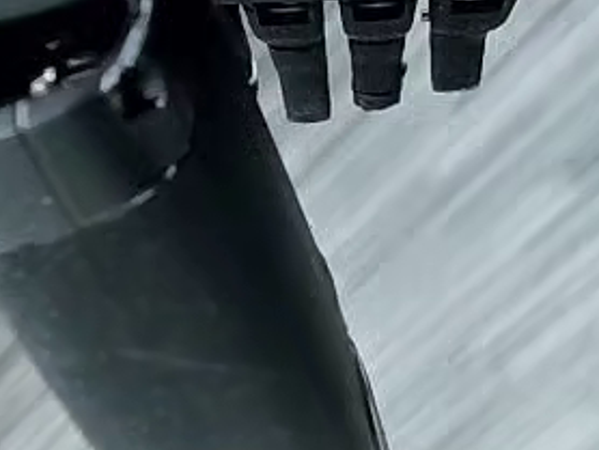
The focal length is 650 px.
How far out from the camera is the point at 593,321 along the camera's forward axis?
55.6 centimetres

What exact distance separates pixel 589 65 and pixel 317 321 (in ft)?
1.835

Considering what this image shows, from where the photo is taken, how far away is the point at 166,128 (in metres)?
0.058

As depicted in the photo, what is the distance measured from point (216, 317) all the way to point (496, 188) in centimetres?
56.3

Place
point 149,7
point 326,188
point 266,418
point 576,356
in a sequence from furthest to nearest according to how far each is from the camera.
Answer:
point 326,188 > point 576,356 > point 266,418 > point 149,7

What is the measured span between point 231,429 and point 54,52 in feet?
0.150

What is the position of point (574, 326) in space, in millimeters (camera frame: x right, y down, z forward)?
(233, 84, 564)

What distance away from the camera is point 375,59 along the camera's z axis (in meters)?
0.143

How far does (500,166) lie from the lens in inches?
23.39

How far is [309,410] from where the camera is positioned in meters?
0.080

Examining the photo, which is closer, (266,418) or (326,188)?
(266,418)

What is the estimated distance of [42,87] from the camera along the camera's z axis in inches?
2.20

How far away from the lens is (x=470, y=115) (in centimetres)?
60.8

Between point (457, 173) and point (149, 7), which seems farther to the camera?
point (457, 173)

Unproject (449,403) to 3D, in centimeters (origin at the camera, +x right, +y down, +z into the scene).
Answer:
(13.8, 16.3, 62.3)

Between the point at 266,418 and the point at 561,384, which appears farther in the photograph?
the point at 561,384

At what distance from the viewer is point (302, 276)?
75 mm

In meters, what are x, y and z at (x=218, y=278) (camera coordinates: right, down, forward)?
(-0.008, 0.005, 0.067)

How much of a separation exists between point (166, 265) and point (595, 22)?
586 millimetres

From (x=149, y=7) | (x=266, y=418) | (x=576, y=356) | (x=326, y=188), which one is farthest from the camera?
(x=326, y=188)

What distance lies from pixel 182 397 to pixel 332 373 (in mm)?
18

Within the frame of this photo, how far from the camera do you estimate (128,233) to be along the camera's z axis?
2.40 inches
